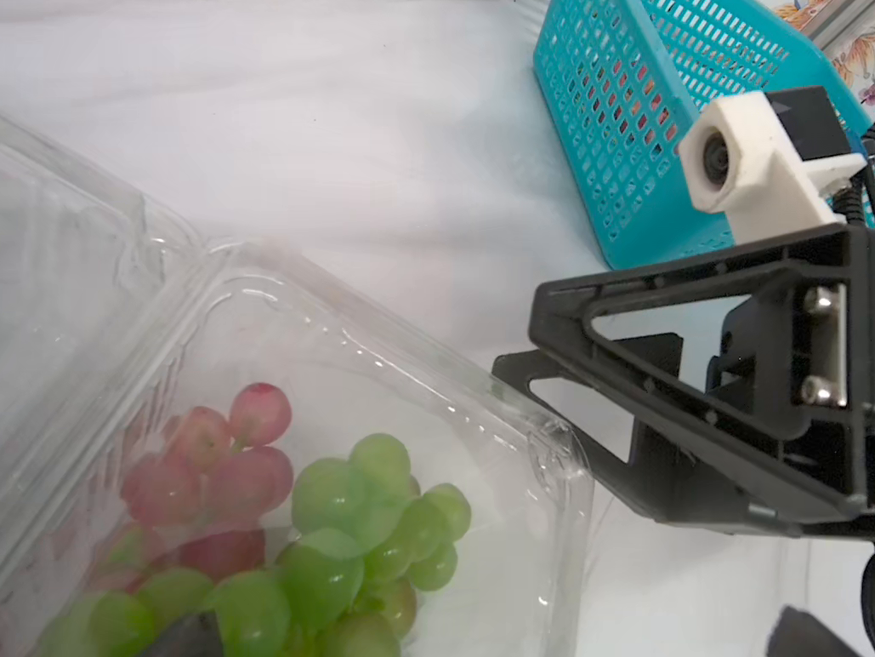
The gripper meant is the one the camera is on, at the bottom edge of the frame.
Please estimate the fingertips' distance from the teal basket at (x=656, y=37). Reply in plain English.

Straight-line range from the fingertips to the teal basket: 11.5 inches.

